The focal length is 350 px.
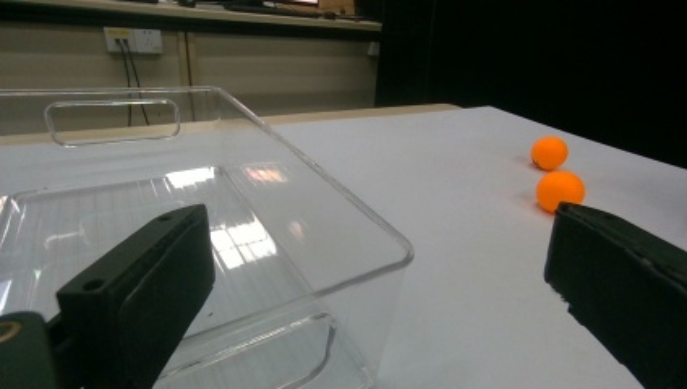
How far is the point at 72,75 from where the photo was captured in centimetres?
121.9

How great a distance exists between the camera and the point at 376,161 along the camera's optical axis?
0.40 m

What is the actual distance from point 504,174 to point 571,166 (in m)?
0.12

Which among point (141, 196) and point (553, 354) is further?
point (141, 196)

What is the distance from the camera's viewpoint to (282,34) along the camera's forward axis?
4.813ft

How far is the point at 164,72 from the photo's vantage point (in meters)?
1.37

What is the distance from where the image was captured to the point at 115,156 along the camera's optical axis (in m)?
0.29

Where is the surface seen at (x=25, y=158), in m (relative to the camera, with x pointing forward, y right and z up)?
(0.263, -0.240, 0.028)

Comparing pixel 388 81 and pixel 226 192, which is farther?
pixel 388 81

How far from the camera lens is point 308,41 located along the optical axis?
1.61 m

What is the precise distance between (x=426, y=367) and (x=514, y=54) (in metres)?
1.16

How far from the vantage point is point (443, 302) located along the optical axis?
21.7 centimetres

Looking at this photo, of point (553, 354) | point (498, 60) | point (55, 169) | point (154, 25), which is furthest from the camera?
point (154, 25)

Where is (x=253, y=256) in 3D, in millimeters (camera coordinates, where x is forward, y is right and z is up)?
(233, -60, -41)

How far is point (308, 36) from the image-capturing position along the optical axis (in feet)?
4.93

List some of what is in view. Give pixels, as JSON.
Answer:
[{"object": "clear plastic bin", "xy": [243, 211]}]

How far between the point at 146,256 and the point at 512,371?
18.6cm

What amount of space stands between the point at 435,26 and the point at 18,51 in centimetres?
146.0
